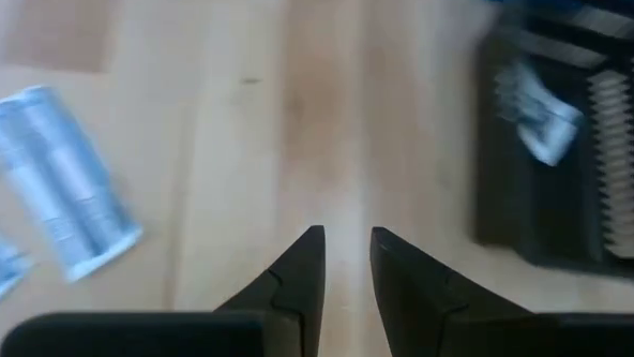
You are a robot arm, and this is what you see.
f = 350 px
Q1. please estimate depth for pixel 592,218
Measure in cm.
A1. About 20.6 cm.

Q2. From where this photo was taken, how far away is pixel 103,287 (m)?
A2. Approximately 0.147 m.

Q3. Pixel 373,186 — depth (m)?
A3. 0.186 m.

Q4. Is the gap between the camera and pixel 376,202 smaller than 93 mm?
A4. nope

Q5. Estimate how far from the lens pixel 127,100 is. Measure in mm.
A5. About 170 mm from the camera.

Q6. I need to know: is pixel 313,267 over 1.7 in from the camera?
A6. yep

